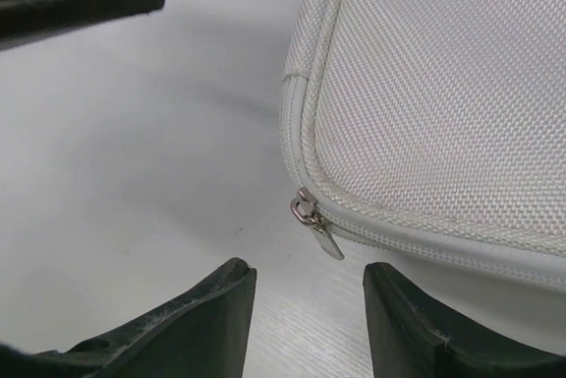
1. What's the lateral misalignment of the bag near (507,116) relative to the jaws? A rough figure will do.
Right: 6 cm.
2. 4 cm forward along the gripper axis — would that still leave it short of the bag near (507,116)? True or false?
False.
